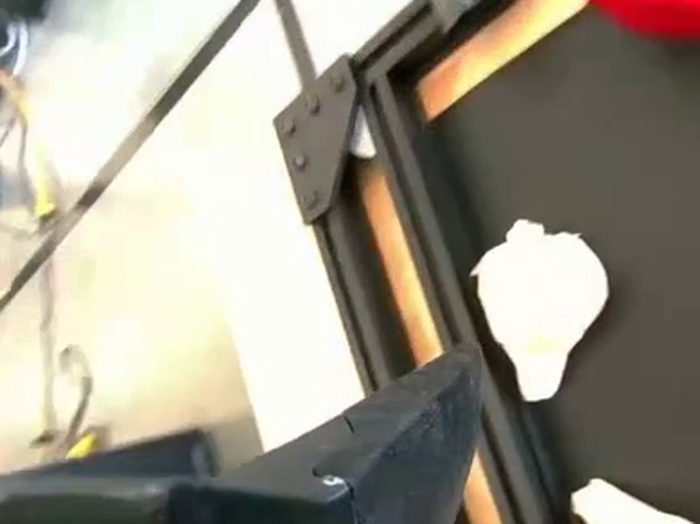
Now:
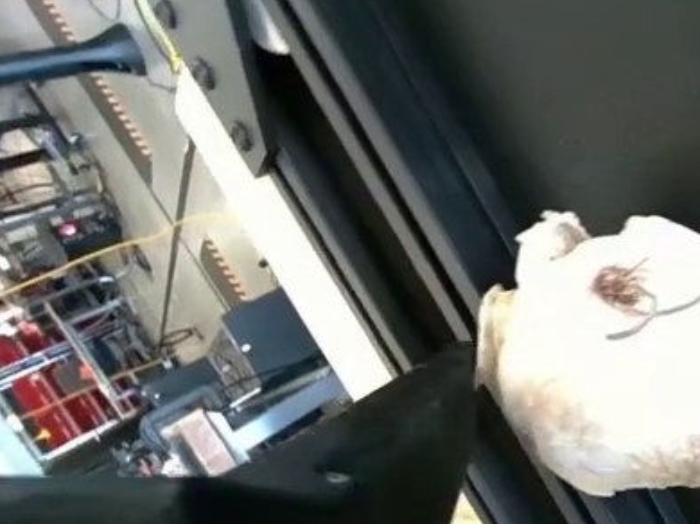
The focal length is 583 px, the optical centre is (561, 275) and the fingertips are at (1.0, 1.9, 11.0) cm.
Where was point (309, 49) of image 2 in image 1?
[392, 157]
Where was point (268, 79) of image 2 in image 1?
[345, 170]
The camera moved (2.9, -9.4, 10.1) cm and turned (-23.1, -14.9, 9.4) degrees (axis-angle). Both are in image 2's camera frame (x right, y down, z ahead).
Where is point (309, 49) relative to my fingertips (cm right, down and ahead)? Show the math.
Same point in image 1: (392, 157)
Lens distortion: small
Without the rotation = (392, 157) rotated by (23.1, 14.9, -9.4) degrees = (495, -90)
Shift in x = 495 - 309 = 186 px
Pixels from centre = 495 - 561 = -66 px
Depth = (focal length * move right - pixels from centre * move ahead) / shift = (583 * 2.9 - (-66) * 10.1) / 186 = (1690.7 - (-666.6)) / 186 = 2357.3 / 186 = 12.7 cm
Right of the camera = (x - centre x) * depth / focal length = (309 - 561) * 12.7 / 583 = -5.5 cm
Down from the camera = (y - centre y) * depth / focal length = (49 - 275) * 12.7 / 583 = -4.9 cm
Offset = (right, down, depth) - fingertips = (-5.5, -4.9, 12.7) - (1.0, 1.9, 11.0) = (-6.5, -6.8, 1.7) cm
Between the fingers? no
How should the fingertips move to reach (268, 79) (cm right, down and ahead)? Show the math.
Same point in image 1: (345, 170)
Lens distortion: small
Without the rotation = (345, 170) rotated by (23.1, 14.9, -9.4) degrees = (451, -59)
Shift in x = 451 - 268 = 183 px
Pixels from centre = 451 - 561 = -110 px
Depth = (focal length * move right - pixels from centre * move ahead) / shift = (583 * 2.9 - (-110) * 10.1) / 183 = (1690.7 - (-1111)) / 183 = 2801.7 / 183 = 15.3 cm
Right of the camera = (x - centre x) * depth / focal length = (268 - 561) * 15.3 / 583 = -7.7 cm
Down from the camera = (y - centre y) * depth / focal length = (79 - 275) * 15.3 / 583 = -5.1 cm
Offset = (right, down, depth) - fingertips = (-7.7, -5.1, 15.3) - (1.0, 1.9, 11.0) = (-8.7, -7.0, 4.3) cm
Between the fingers? no
